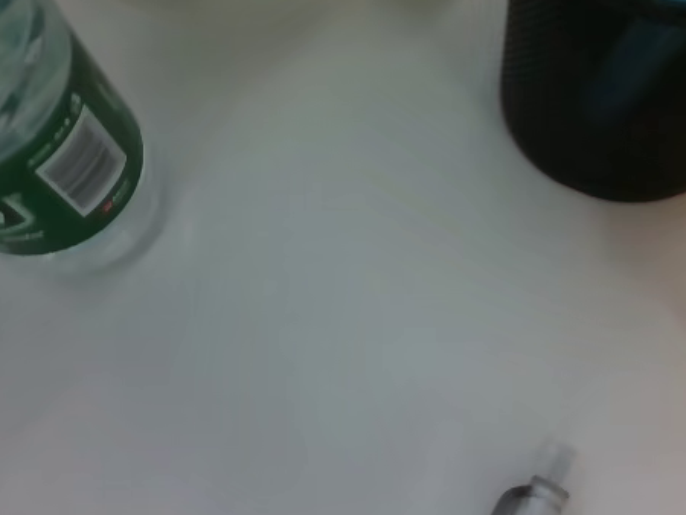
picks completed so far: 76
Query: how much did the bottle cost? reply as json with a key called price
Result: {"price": "can't tell from the photo"}
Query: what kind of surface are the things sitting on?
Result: a plain white tabletop
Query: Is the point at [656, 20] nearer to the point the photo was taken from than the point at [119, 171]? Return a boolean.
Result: true
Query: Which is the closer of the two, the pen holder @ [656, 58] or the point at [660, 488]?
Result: the pen holder @ [656, 58]
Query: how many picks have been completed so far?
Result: 76 picks
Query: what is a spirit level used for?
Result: it's used to check whether a surface is perfectly horizontal or vertical.
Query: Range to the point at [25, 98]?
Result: approximately 0.211 m
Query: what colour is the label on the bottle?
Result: the label is mostly green.
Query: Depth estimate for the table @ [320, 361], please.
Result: approximately 0.274 m
